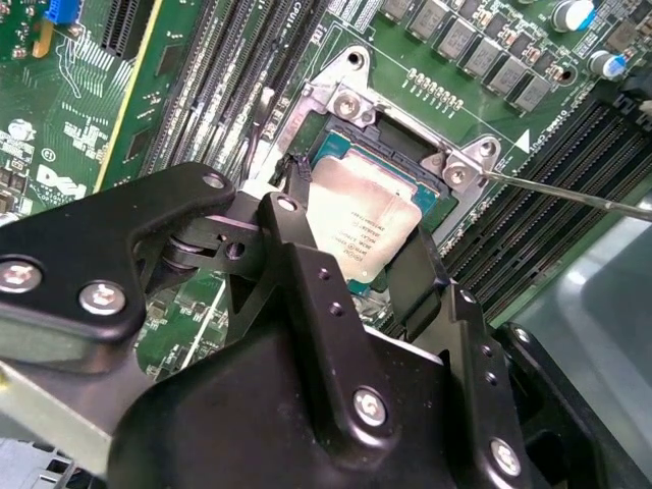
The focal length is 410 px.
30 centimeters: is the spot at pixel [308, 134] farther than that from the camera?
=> no
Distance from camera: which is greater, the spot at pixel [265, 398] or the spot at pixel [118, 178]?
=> the spot at pixel [118, 178]
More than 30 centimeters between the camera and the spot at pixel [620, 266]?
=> no
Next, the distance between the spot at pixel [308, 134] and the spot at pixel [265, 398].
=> 10.2 centimeters
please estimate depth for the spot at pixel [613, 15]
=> 12.2 centimeters
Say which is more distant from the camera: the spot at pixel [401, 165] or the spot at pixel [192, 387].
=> the spot at pixel [401, 165]
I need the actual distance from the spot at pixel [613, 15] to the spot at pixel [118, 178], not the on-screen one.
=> 16.5 centimeters
